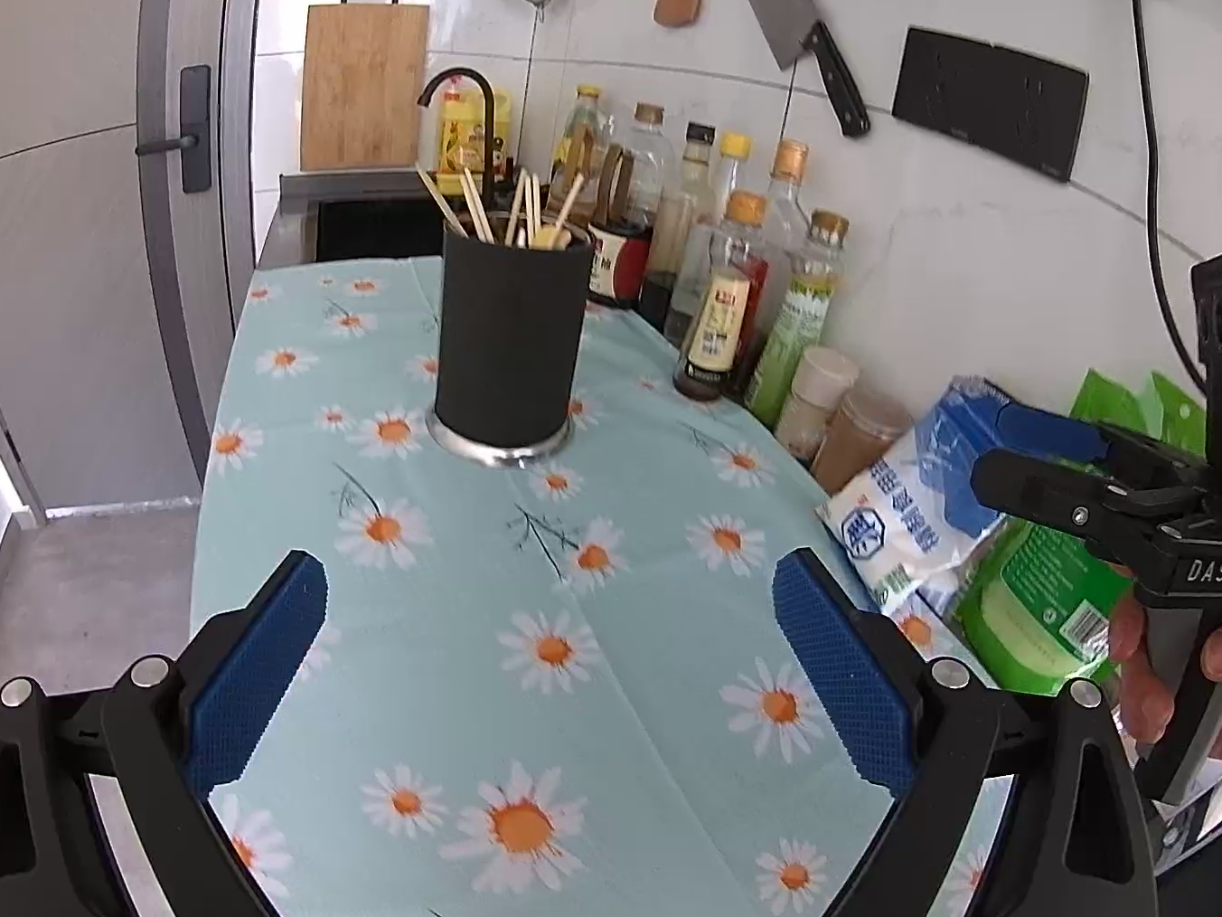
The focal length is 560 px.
Question: Can I get the width of the black cylindrical utensil holder near (x=512, y=307)?
a. 9.5 in
b. 3.9 in
c. 6.1 in
d. 2.5 in
Answer: b

Question: What distance separates the cleaver near (x=788, y=18) from the camera?
a. 30.2 in
b. 17.1 in
Answer: b

Question: Which is closer to where the photo was taken from, the green packet near (x=1014, y=593) or the sink faucet near (x=462, y=70)?
a. the sink faucet
b. the green packet
Answer: b

